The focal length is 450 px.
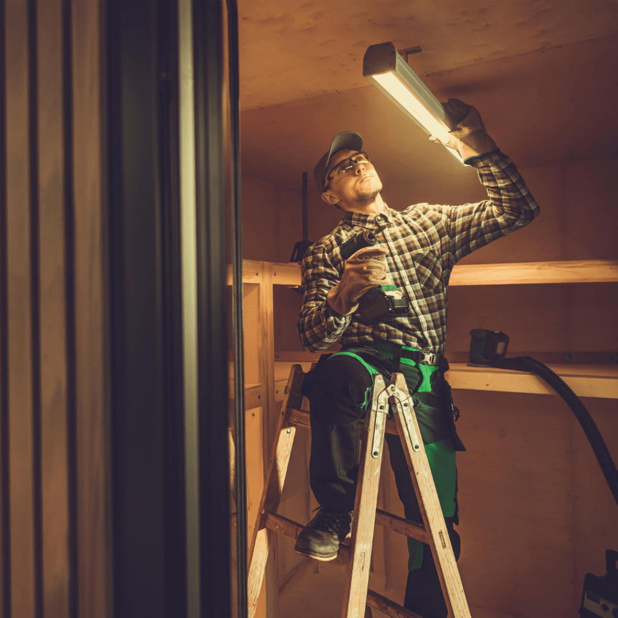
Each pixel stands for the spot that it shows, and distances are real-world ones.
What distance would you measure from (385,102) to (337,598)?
219 centimetres

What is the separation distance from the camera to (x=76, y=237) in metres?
0.48

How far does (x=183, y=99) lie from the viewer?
0.46 meters

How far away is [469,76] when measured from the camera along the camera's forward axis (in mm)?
1362

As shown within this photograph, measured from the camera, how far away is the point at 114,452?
46cm

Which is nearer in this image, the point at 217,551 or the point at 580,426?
the point at 217,551

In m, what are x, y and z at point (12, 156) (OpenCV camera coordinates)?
(-0.33, -0.17, 0.51)

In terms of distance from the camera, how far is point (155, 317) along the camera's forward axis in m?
0.45

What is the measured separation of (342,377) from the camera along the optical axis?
1.25 metres

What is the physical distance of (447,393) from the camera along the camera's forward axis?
1.41 meters

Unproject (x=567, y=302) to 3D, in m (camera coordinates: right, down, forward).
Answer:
(1.22, -0.03, 2.13)

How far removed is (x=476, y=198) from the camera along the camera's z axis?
2273mm

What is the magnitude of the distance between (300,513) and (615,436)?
1.52 metres

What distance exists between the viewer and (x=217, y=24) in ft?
1.62

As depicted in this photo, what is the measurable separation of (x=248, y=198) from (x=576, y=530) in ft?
7.28

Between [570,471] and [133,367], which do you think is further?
[570,471]

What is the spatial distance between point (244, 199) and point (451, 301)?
1189 millimetres

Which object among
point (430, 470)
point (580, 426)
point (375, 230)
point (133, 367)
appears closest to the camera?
point (133, 367)

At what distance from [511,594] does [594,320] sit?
4.42 feet

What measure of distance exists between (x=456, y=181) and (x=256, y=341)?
136 cm

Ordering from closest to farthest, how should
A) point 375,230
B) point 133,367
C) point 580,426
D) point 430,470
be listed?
point 133,367
point 430,470
point 375,230
point 580,426

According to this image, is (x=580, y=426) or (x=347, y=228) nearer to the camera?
(x=347, y=228)

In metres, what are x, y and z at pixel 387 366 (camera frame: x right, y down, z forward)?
(0.24, 0.17, 1.37)
